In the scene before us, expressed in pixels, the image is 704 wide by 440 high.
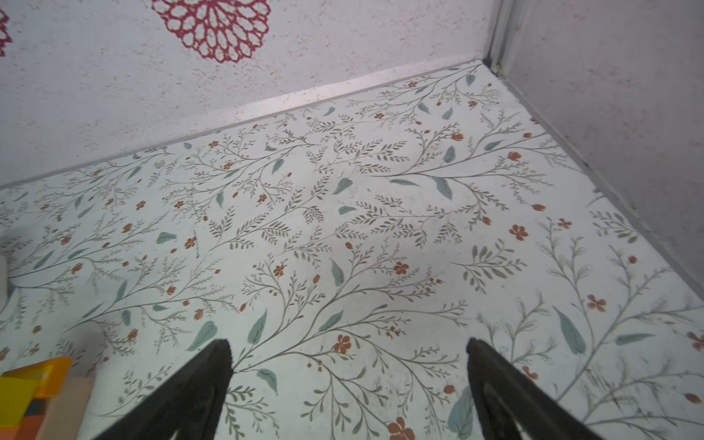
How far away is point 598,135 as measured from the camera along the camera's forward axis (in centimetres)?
32.0

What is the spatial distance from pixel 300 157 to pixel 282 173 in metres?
0.037

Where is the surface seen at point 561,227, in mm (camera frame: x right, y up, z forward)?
(217, -13, 252)

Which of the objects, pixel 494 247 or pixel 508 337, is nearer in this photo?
pixel 508 337

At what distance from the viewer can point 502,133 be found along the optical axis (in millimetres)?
334

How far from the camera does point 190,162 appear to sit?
0.429 meters

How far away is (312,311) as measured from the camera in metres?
0.252

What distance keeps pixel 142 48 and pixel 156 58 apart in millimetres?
19

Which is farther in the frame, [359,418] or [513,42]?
[513,42]

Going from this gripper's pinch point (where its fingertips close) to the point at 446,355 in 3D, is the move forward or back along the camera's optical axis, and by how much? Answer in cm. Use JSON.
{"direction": "forward", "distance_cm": 11.7}

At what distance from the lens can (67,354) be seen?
27.6 centimetres

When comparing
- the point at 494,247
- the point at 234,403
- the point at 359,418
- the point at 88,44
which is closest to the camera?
the point at 359,418

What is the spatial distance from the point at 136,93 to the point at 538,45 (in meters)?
0.687

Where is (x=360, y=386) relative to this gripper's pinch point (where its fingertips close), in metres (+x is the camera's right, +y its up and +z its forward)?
(0.010, -0.088, 0.116)

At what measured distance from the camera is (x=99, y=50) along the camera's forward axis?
1.283 ft

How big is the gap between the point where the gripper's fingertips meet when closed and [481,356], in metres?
0.048

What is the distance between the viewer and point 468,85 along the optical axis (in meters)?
0.403

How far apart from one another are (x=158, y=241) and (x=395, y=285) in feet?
1.078

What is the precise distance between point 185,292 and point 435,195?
319mm

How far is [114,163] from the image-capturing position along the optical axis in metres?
0.472

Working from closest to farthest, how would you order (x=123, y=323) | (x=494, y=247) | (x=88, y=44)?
(x=494, y=247)
(x=123, y=323)
(x=88, y=44)

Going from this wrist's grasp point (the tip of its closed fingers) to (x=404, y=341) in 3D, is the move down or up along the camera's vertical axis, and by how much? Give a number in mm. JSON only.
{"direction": "down", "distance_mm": 58}

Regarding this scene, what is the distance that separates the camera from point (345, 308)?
0.814ft

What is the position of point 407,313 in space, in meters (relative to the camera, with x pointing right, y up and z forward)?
(0.055, -0.089, 0.235)

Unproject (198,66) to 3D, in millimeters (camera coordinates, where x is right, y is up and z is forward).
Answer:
(-266, 241, 428)

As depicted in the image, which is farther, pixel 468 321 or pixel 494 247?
pixel 494 247

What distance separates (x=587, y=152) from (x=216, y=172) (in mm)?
551
